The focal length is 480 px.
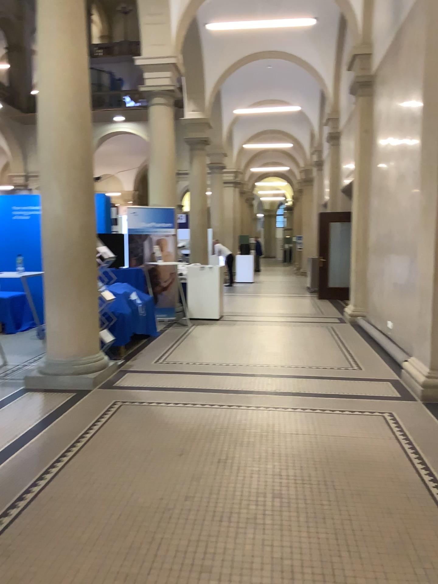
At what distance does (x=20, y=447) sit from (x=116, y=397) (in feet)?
3.80

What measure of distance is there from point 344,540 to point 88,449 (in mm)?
1803

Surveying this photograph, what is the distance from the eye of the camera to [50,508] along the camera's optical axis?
260 cm

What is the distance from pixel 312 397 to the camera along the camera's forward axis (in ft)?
14.5

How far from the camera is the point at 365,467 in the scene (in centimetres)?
303

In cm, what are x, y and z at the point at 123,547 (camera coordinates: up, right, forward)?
(-123, -44, 227)

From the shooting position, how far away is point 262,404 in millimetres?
4242

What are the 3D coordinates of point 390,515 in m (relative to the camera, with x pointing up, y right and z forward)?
(-1.19, 0.89, 2.50)

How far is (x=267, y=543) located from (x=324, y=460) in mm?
944

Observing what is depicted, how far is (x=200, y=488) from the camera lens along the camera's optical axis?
2797 millimetres

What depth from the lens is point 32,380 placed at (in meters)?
4.77

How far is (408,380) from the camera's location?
4742 mm

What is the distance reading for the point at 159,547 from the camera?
7.45 ft

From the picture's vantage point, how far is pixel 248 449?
10.9ft

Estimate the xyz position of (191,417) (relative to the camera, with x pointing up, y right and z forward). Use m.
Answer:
(-1.07, -0.21, 3.92)
